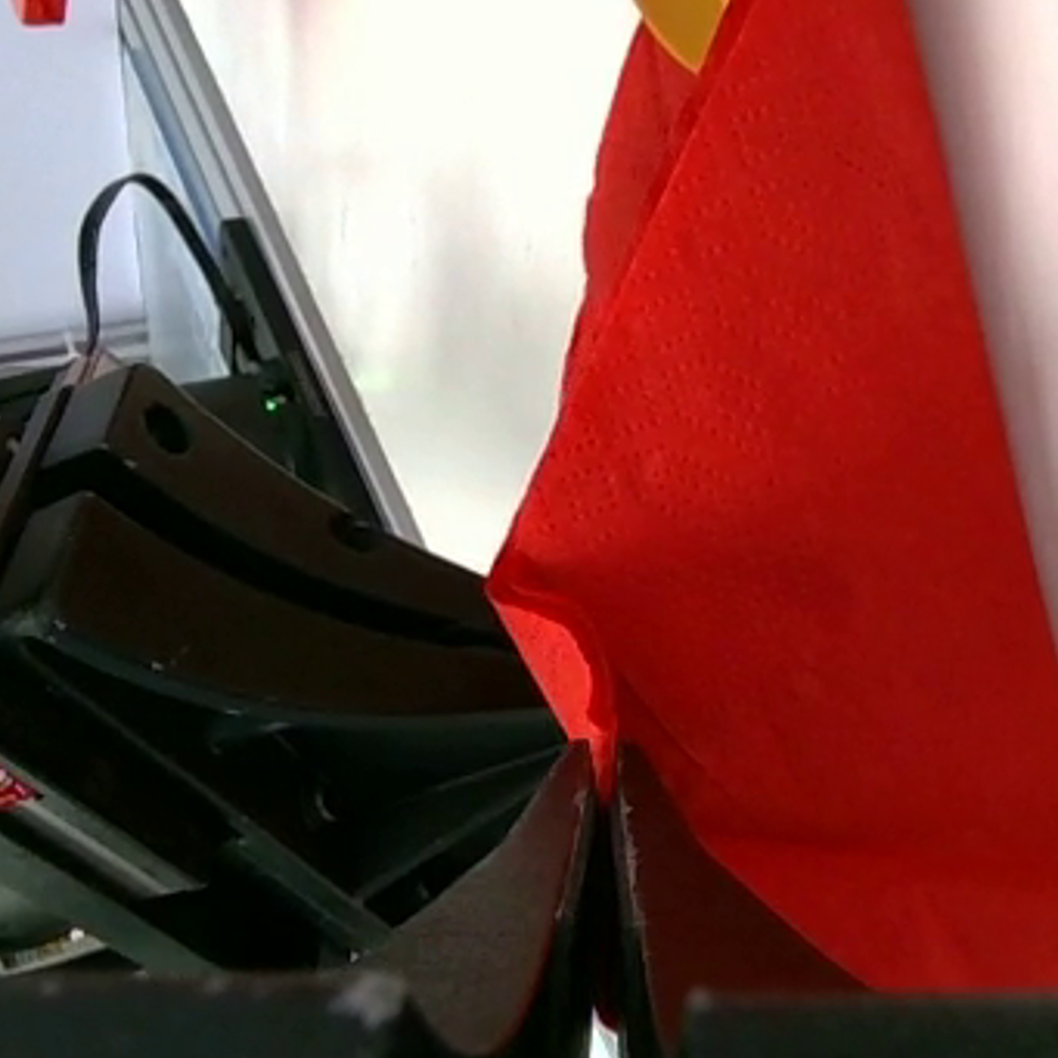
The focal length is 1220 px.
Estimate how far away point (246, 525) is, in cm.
17.6
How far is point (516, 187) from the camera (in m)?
0.273
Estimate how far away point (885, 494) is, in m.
0.155
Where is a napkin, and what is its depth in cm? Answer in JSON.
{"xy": [764, 581], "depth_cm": 15.4}
